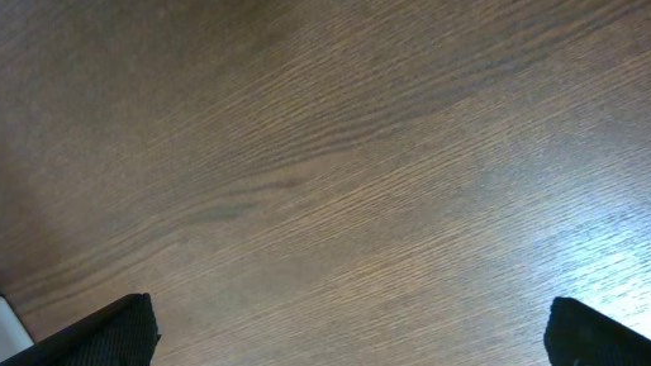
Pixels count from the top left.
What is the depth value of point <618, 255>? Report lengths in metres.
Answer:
0.239 m.
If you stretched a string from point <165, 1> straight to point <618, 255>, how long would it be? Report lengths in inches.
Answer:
That's roughly 12.8 in.
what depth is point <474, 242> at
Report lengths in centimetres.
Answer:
The camera is 25.7 cm from point <474, 242>.
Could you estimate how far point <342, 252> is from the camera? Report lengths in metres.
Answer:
Somewhere near 0.278 m.
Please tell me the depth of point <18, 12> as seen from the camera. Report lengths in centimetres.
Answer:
Depth: 29.4 cm.
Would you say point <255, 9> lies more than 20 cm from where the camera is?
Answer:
Yes.
